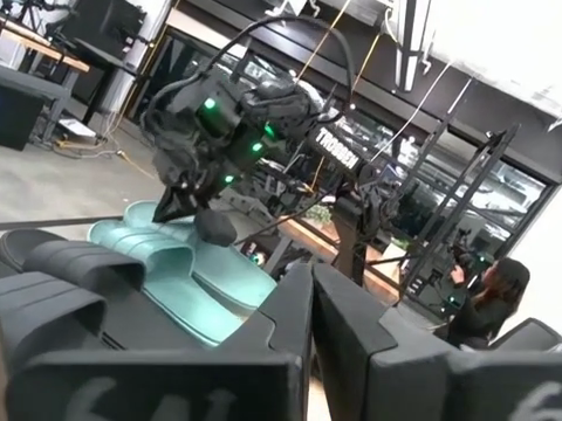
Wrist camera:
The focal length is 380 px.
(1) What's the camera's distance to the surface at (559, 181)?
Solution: About 4.28 meters.
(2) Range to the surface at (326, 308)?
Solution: About 0.08 meters.
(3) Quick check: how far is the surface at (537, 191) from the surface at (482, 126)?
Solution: About 0.97 meters.
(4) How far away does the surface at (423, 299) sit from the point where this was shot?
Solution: About 2.60 meters.
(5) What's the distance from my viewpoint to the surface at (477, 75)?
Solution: About 4.38 meters.
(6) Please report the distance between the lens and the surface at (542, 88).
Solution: About 3.97 meters.
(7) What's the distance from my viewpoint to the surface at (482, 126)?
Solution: About 4.52 meters.
